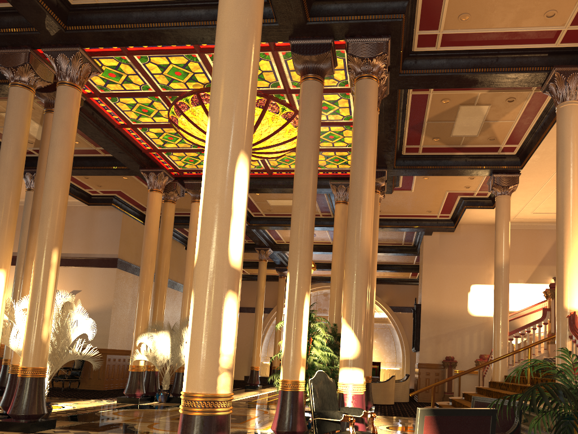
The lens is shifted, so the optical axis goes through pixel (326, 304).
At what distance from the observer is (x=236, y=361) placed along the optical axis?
29.3 meters

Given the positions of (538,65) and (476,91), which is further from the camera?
(476,91)

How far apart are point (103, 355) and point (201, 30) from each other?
11.7 m

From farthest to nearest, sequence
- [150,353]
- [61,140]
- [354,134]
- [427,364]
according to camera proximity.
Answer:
1. [427,364]
2. [150,353]
3. [61,140]
4. [354,134]

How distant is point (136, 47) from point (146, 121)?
2.66 m

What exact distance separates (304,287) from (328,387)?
6.42 feet

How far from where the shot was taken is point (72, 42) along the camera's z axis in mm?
7570

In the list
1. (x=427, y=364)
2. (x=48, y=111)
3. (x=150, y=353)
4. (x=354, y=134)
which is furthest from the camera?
(x=427, y=364)

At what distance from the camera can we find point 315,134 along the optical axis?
23.7 ft

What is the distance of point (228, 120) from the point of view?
11.9ft

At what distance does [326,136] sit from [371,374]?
18.2ft

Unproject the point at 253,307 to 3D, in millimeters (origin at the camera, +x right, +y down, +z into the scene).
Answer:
(-4481, 190, 29536)

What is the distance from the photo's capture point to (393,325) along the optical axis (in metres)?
28.3

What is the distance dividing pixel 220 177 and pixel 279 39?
4.78 m

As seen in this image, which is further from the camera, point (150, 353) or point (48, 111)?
point (150, 353)

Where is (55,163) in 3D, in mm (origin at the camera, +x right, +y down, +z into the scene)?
(-4245, -2176, 7586)

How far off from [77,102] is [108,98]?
6.86ft

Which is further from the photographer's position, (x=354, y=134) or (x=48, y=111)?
(x=48, y=111)

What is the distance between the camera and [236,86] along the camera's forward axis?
3.66 m

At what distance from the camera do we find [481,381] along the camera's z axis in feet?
42.9

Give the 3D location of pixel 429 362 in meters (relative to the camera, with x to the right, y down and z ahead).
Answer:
(3.59, 2.02, 17.09)

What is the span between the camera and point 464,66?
25.9ft

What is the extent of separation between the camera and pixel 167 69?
865 centimetres
